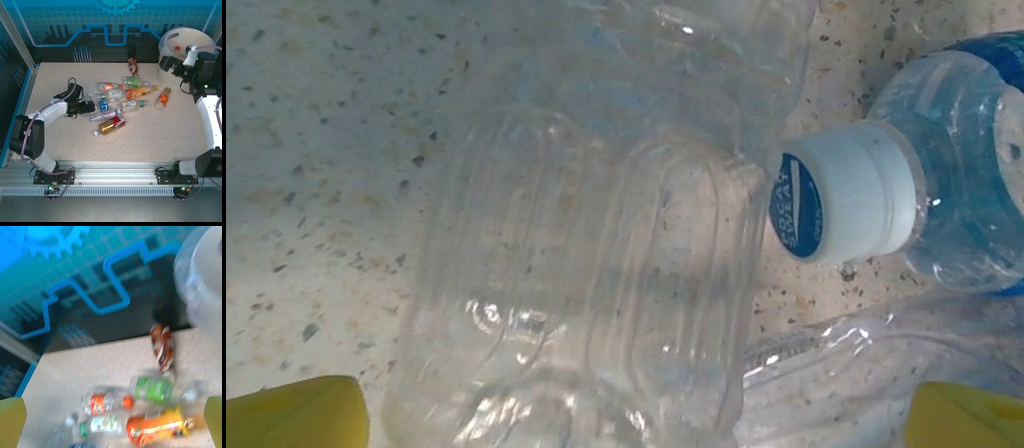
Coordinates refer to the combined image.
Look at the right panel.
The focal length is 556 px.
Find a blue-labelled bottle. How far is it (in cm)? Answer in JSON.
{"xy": [985, 178], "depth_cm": 11.6}
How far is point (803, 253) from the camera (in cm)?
12.6
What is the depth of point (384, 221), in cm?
13.5
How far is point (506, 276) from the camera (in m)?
0.140
